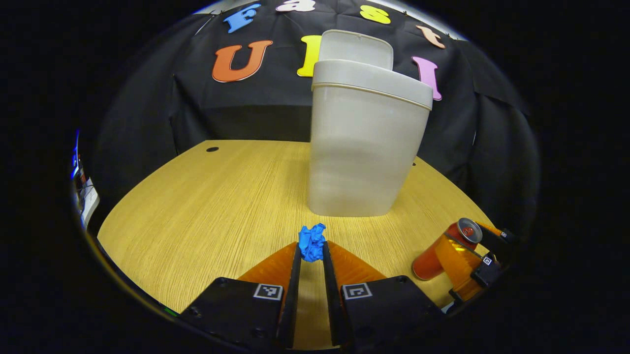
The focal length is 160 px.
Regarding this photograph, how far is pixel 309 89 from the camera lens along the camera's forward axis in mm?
599

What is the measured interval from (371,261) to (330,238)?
3.28 inches

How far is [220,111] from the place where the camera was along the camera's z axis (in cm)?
62.0

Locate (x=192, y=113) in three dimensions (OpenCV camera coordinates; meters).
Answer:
(-0.653, -0.420, 0.588)

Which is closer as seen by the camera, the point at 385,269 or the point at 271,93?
the point at 385,269

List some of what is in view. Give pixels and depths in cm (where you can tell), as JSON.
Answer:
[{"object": "table", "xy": [206, 206], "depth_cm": 29.2}, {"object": "can", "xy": [432, 250]}, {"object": "blue crumpled paper", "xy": [311, 242], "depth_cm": 13.9}, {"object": "white bin", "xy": [366, 143]}]

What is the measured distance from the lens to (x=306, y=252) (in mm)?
128

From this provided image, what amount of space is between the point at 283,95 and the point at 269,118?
0.486ft

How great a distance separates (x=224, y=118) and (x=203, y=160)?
0.313 meters

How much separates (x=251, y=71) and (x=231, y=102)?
0.201 metres

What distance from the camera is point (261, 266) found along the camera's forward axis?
0.092 m

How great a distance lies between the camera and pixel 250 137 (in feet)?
2.445

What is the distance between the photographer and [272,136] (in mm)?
756

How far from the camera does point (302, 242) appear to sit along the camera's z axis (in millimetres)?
137

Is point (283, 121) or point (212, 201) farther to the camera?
point (283, 121)

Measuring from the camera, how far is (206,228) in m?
0.238

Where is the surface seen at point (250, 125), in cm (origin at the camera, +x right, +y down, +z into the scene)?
(-31.2, -31.8, 70.1)

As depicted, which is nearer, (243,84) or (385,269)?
(385,269)
